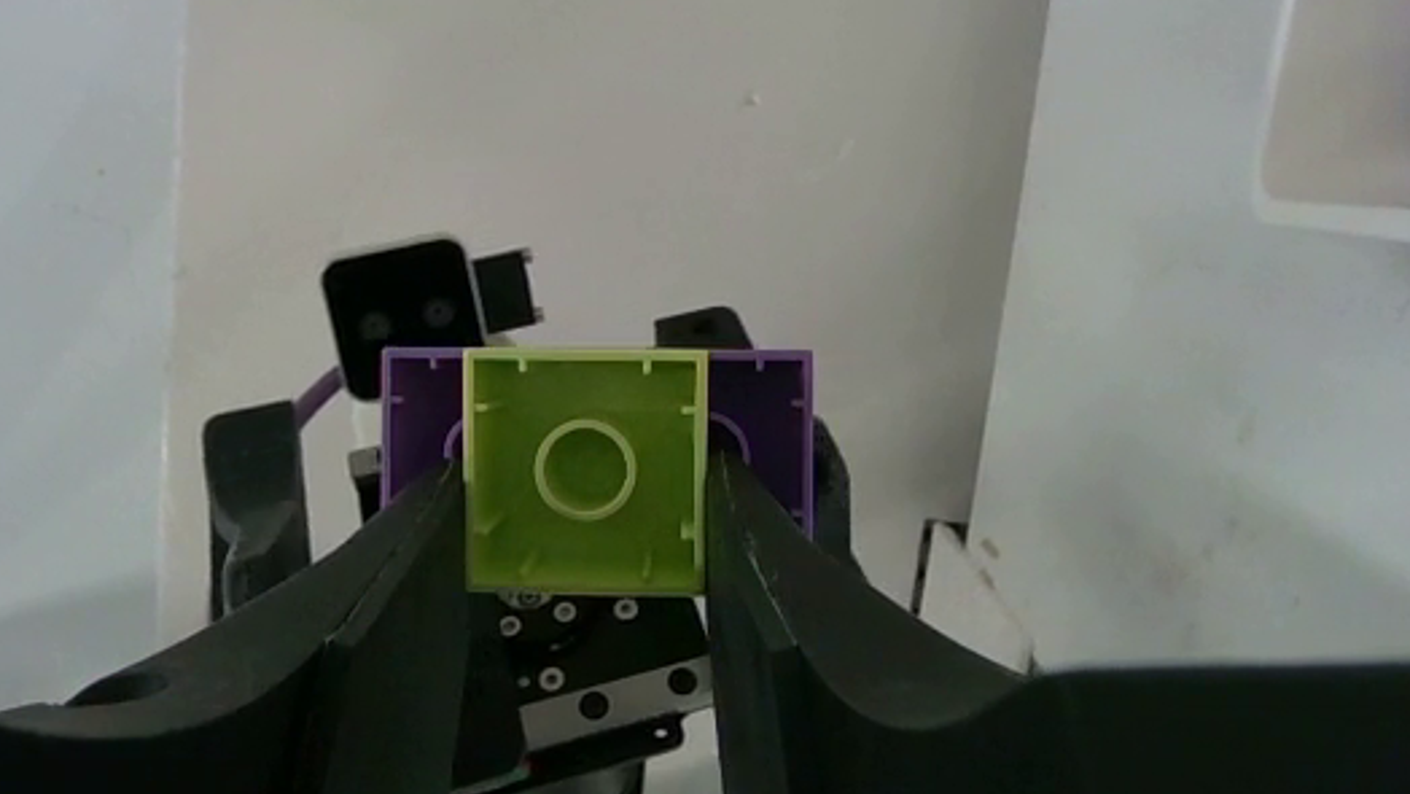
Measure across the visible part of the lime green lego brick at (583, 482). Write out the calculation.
Actual span ≈ 3.1 cm
Edges: (582, 590), (586, 351)
Span in pixels = √((586 - 582)² + (590 - 351)²) = 239 px
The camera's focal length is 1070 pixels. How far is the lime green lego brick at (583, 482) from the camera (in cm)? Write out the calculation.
Depth = focal length × actual span / span in pixels = 1070 × 3.1 / 239 = 13.9 cm
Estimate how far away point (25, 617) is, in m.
0.799
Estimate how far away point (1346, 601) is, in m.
0.312
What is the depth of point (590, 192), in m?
0.717
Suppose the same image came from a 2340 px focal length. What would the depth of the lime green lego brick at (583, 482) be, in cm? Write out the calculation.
Depth = focal length × actual span / span in pixels = 2340 × 3.1 / 239 = 30.4 cm
